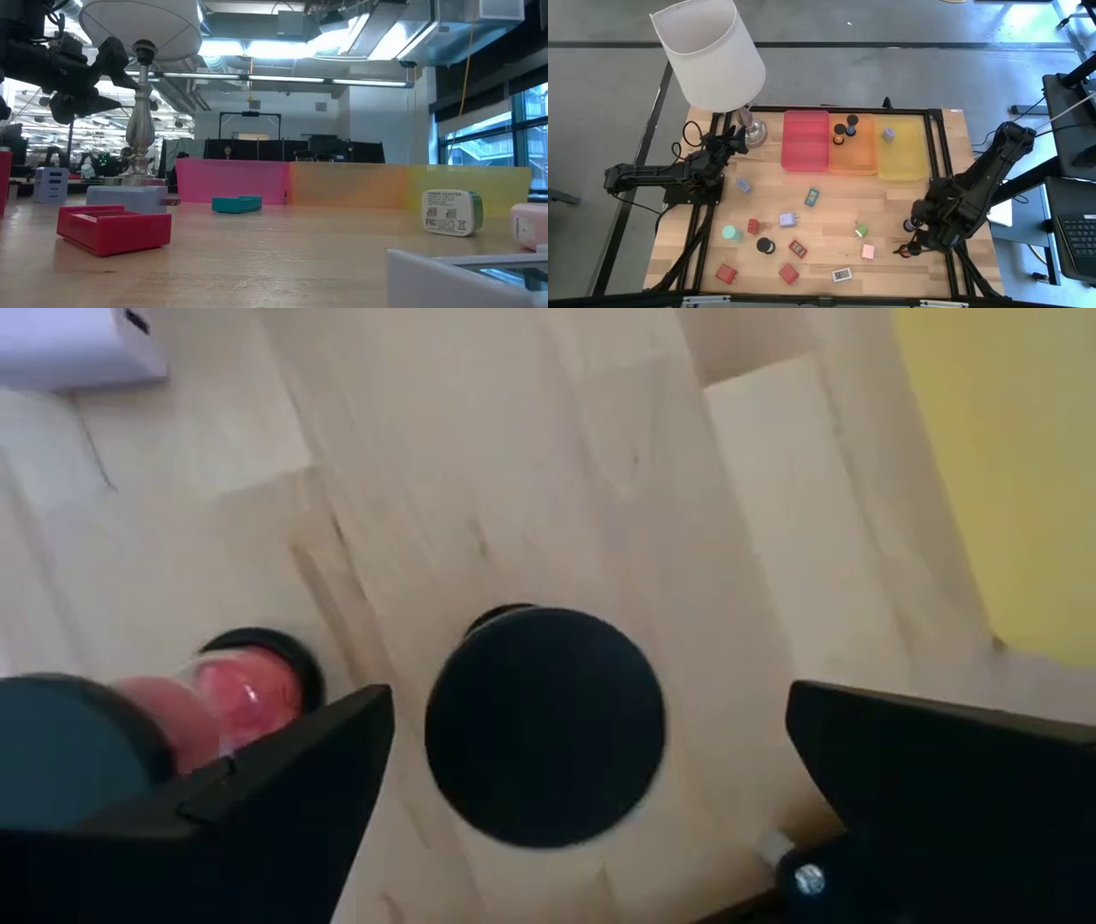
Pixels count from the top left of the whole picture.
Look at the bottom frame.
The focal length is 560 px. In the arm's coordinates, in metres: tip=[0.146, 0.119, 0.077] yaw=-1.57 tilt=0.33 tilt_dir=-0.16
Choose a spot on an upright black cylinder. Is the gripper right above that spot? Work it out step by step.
Upright black cylinder: at (547, 728)
Spot straight below the gripper: (598, 709)
Gap right in the picture ≈ -0.011 m
Gap up in the picture ≈ -0.001 m
Picture right, in the arm's axes = (cos(yaw), sin(yaw)) = (cos(-1.57), sin(-1.57)) = (0.001, -1.000)
Picture up, in the arm's axes = (-sin(yaw), cos(yaw)) = (1.000, 0.001)
Move = gap right · picture right + gap up · picture up = -0.011 · (0.001, -1.000) + (-0.001) · (1.000, 0.001) = (-0.001, 0.011) m
Goal = tip + move = (0.146, 0.119) + (-0.001, 0.011) = (0.145, 0.130) m
Distance to move = √((-0.001)² + 0.011²) = 0.011 m
Lined up (within 0.02 m)? 0.011 < 0.02, so yes
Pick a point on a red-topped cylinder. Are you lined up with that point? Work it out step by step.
Red-topped cylinder: at (240, 694)
Spot straight below the gripper: (598, 709)
Gap right in the picture ≈ -0.093 m
Gap up in the picture ≈ -0.006 m, after correcting for the viewing angle (in raw pixels, the point is above the landing spot)
Picture right, in the arm's axes = (cos(yaw), sin(yaw)) = (cos(-1.57), sin(-1.57)) = (0.001, -1.000)
Picture up, in the arm's axes = (-sin(yaw), cos(yaw)) = (1.000, 0.001)
Move = gap right · picture right + gap up · picture up = -0.093 · (0.001, -1.000) + (-0.006) · (1.000, 0.001) = (-0.006, 0.093) m
Goal = tip + move = (0.146, 0.119) + (-0.006, 0.093) = (0.140, 0.212) m
Distance to move = √((-0.006)² + 0.093²) = 0.093 m
Lined up (within 0.02 m)? 0.093 ≥ 0.02, so no
